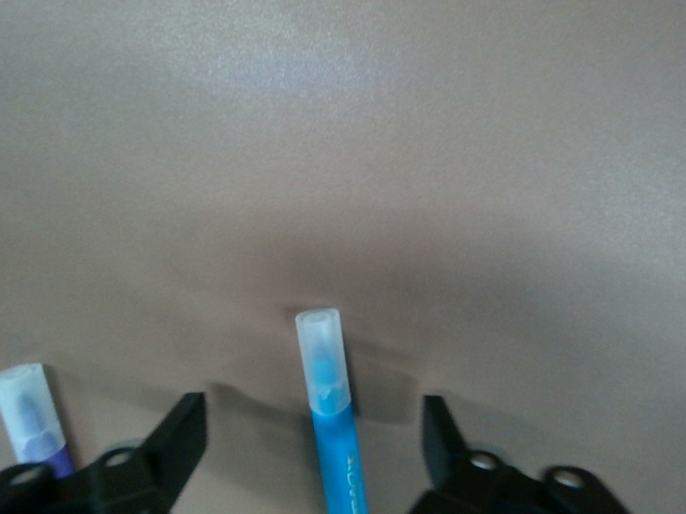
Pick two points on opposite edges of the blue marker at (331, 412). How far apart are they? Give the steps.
True size ≈ 1.5 cm
Endpoints: (312, 415), (352, 410)
Apparent size = sqrt((352 - 312)^2 + (415 - 410)^2) = 40 px
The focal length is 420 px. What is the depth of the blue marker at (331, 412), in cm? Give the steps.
Distance = focal length * true size / apparent size = 420 * 1.5 / 40 = 15.8 cm
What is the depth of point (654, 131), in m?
0.134
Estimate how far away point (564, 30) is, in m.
0.128
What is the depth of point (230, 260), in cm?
14.9
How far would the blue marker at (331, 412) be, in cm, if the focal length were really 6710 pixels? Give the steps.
Distance = focal length * true size / apparent size = 6710 * 1.5 / 40 = 251.6 cm
